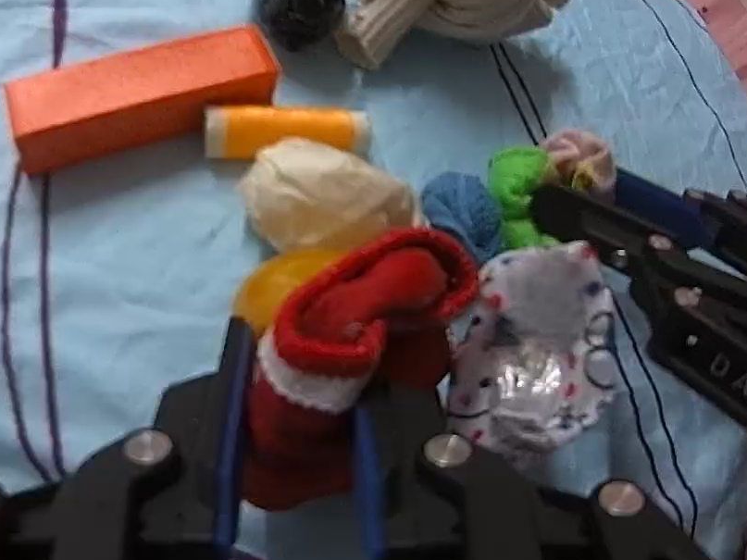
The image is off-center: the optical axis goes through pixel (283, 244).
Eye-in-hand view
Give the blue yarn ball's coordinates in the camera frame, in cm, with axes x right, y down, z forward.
(5.1, -0.2, 17.4)
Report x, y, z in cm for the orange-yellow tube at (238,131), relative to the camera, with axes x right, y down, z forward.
(-1.9, -2.5, 18.4)
